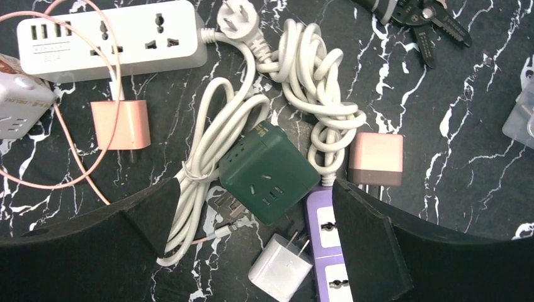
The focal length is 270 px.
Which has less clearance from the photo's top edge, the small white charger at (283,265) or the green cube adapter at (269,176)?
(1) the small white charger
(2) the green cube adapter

(2)

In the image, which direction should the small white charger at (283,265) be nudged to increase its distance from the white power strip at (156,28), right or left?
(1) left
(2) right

(2)

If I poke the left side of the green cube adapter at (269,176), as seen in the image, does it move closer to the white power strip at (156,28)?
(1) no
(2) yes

(1)

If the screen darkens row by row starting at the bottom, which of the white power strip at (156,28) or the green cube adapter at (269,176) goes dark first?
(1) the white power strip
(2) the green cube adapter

(2)

